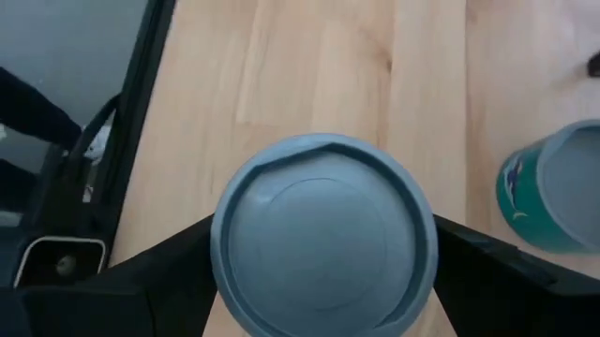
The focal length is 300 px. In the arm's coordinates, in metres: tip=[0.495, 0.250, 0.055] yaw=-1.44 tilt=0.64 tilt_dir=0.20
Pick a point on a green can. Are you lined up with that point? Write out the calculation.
Green can: at (548, 177)
Where the gripper would land if lowered vertically: (326, 222)
Error right in the image ≈ 0.109 m
Error up in the image ≈ 0.025 m
Image right, in the arm's axes = (cos(yaw), sin(yaw)) = (cos(-1.44), sin(-1.44)) = (0.130, -0.991)
Image up, in the arm's axes = (-sin(yaw), cos(yaw)) = (0.991, 0.130)
Move = error right × image right + error up × image up = 0.109 × (0.130, -0.991) + 0.025 × (0.991, 0.130) = (0.039, -0.105) m
Target = tip + move = (0.495, 0.250) + (0.039, -0.105) = (0.534, 0.145) m
Distance to move = √(0.039² + (-0.105)²) = 0.112 m
Lined up (within 0.02 m)? 0.112 ≥ 0.02, so no
